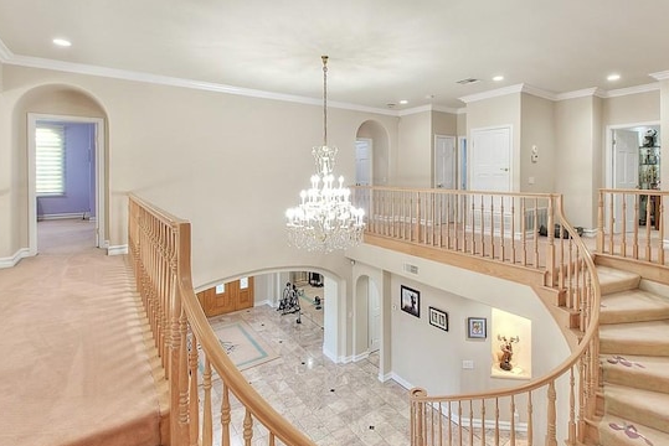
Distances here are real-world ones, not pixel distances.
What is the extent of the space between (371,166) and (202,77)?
4558mm

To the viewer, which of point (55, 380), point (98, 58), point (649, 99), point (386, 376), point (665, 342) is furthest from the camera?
point (386, 376)

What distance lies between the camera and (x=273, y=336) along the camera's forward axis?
10506mm

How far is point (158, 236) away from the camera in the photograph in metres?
2.45

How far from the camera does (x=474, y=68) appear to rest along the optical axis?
5.32 meters

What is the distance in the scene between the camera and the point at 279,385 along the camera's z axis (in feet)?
25.8

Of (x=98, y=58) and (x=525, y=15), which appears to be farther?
(x=98, y=58)

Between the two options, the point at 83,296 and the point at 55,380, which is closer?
the point at 55,380

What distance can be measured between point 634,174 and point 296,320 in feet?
30.3

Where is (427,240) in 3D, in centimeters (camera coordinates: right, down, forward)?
(157, 30, 621)

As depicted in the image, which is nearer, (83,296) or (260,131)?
(83,296)

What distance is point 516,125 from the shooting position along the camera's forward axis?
6469 mm

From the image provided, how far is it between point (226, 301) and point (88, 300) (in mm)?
9091

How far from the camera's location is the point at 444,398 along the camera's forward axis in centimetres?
386

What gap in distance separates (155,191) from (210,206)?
889 mm

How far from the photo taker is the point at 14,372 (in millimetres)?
2207

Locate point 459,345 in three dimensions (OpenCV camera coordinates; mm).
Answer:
(2362, 2294, 6905)

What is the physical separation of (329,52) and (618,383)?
4684mm

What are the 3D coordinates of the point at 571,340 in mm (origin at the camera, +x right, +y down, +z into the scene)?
(2498, 1234, 3817)

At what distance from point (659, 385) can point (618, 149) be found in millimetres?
5156

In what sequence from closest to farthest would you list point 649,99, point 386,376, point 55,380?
point 55,380 < point 649,99 < point 386,376

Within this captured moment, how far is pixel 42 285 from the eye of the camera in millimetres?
3964

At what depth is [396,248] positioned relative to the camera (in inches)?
268
